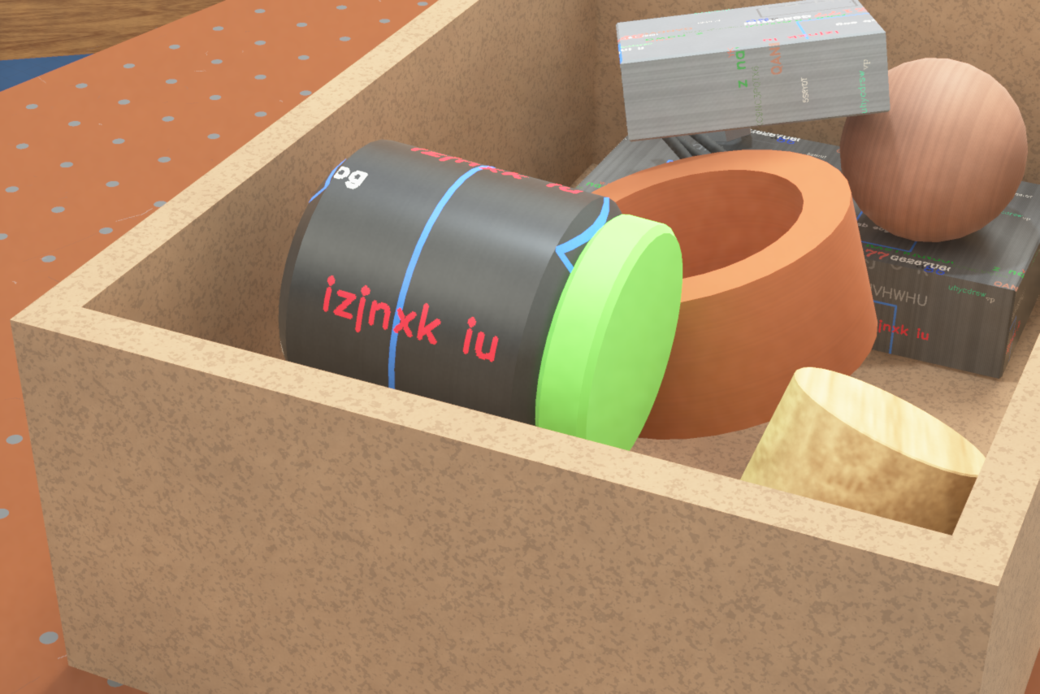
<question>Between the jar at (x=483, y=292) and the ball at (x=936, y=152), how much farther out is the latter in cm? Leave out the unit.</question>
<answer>15.2</answer>
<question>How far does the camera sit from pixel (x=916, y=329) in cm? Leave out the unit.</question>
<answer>68.2</answer>
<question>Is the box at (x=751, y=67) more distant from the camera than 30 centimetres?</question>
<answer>yes</answer>
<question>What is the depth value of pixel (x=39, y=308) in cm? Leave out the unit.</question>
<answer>49.4</answer>
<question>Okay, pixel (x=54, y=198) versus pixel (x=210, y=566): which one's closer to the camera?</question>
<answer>pixel (x=210, y=566)</answer>
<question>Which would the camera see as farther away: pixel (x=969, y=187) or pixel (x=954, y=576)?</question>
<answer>pixel (x=969, y=187)</answer>
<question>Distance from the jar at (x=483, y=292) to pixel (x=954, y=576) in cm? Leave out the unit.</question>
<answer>15.3</answer>
